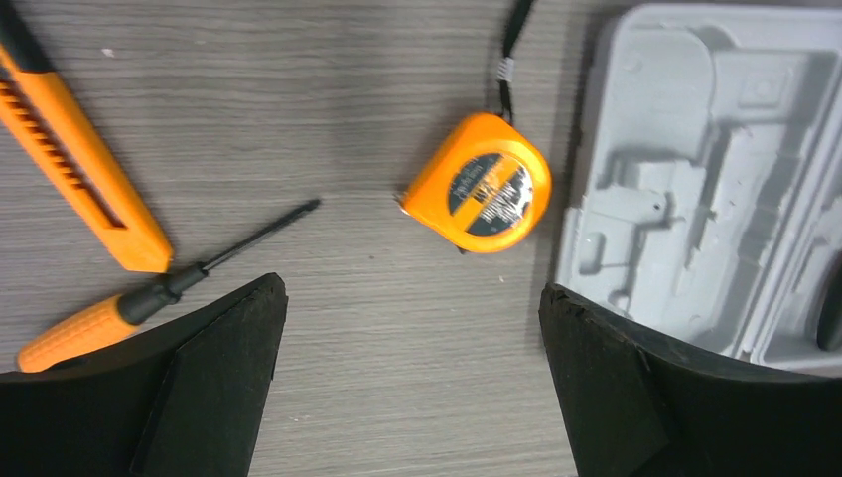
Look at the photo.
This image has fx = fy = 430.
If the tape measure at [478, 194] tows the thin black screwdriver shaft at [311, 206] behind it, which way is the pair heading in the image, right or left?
right

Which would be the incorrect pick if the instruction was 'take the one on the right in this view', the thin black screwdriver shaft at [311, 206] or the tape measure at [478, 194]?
the thin black screwdriver shaft

